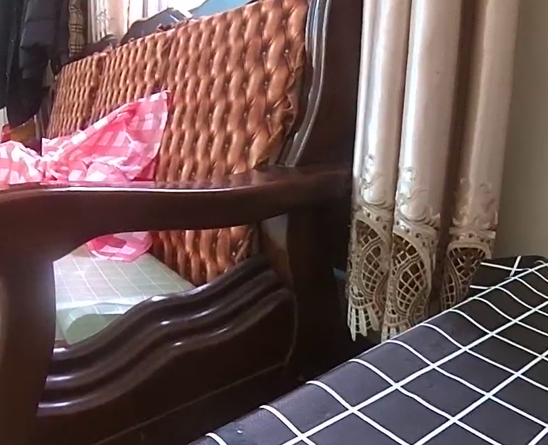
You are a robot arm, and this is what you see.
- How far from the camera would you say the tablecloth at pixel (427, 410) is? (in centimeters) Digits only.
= 27.1
